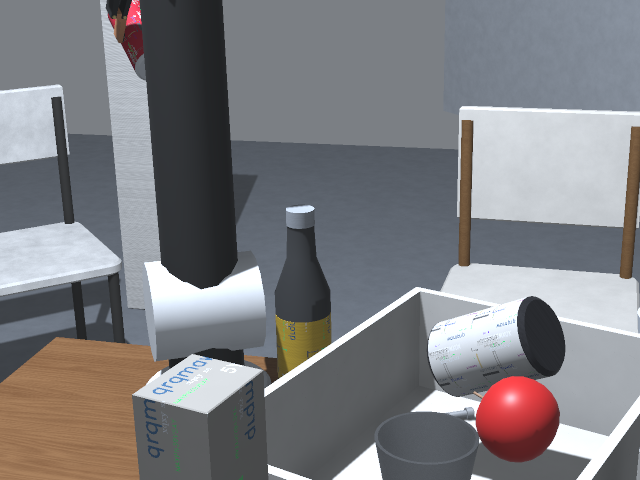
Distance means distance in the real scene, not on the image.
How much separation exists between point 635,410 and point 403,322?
307mm

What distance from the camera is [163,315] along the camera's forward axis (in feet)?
3.359

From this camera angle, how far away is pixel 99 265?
2.534 metres

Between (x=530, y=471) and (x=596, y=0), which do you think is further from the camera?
(x=596, y=0)

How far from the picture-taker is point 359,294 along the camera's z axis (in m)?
3.535

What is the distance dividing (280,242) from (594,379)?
10.088ft

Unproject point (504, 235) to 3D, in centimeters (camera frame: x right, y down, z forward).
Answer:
(74.7, -1.8, 410.0)

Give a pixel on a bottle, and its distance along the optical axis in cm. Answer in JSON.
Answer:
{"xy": [301, 295], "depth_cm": 105.8}

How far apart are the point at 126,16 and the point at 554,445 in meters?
0.792

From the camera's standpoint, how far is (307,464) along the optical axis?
982mm

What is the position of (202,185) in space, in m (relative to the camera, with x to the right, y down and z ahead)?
(-0.117, -0.054, 1.009)

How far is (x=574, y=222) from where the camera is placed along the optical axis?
2.372 m

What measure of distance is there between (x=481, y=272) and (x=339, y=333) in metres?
0.890

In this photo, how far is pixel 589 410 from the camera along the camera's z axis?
105.3cm

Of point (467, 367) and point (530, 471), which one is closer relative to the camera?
point (467, 367)

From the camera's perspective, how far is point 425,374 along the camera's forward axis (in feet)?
3.795

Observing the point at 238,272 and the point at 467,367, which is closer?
the point at 467,367

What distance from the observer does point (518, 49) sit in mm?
5695
